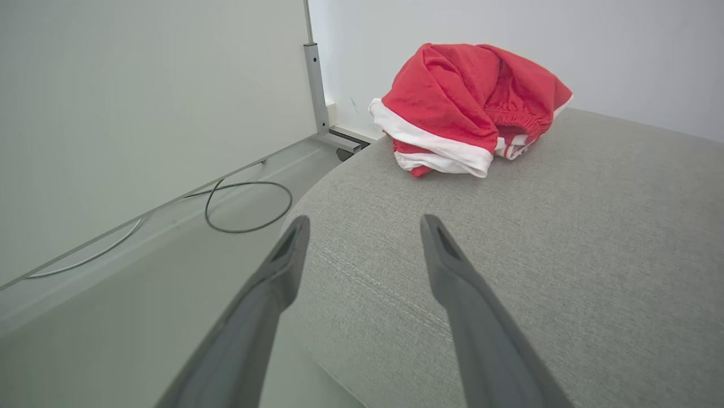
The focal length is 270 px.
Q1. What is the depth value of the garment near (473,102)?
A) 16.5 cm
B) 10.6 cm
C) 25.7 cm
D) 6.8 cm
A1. C

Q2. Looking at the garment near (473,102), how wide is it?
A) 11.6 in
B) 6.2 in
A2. B

